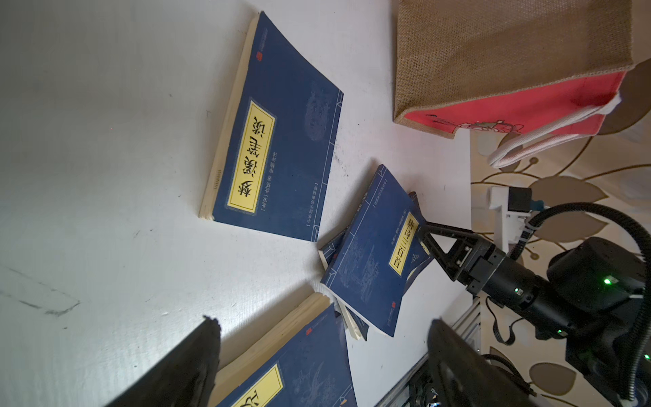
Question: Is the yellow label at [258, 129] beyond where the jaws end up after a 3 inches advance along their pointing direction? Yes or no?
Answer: Yes

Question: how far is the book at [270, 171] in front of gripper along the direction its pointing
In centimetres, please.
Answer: 15.2

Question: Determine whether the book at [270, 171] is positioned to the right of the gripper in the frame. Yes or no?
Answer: No

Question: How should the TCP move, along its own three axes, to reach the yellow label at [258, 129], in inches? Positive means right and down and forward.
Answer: (-2.5, -1.9, 6.2)

